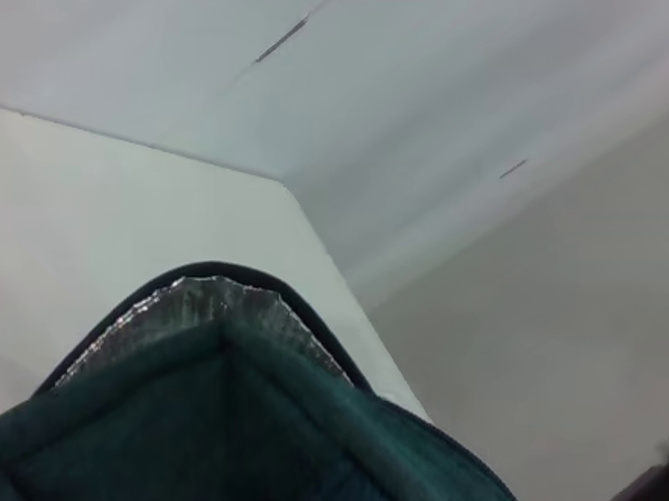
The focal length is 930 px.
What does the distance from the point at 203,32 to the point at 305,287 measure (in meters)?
0.277

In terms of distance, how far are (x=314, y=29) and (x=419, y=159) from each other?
0.418 meters

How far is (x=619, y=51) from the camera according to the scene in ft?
3.512

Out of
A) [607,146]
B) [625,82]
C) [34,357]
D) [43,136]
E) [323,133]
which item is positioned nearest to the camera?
[34,357]

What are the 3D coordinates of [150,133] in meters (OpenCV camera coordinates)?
(-0.131, -0.083, 0.655)

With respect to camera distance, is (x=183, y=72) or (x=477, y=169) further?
(x=477, y=169)

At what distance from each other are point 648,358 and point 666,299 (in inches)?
3.95

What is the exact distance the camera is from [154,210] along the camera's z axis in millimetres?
634

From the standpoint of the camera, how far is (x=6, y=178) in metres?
0.505

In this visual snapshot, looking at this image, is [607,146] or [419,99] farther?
[607,146]

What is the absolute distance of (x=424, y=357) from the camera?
164.1cm

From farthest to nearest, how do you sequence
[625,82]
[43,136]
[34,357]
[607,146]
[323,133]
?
[607,146]
[625,82]
[323,133]
[43,136]
[34,357]

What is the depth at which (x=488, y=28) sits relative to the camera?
0.808 metres

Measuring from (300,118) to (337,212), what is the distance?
0.302 metres

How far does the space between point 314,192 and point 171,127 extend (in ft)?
1.032

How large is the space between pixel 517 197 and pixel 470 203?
170mm

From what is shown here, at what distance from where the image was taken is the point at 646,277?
5.070 feet

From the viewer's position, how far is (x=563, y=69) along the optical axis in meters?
1.026

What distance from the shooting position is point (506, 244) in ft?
5.263

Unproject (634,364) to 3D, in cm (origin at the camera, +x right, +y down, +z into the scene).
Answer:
(48.6, 18.7, 155.1)

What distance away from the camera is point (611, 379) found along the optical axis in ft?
5.116

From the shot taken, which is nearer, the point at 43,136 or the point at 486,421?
the point at 43,136

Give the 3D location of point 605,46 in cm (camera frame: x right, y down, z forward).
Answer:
(28.8, -21.8, 103.1)
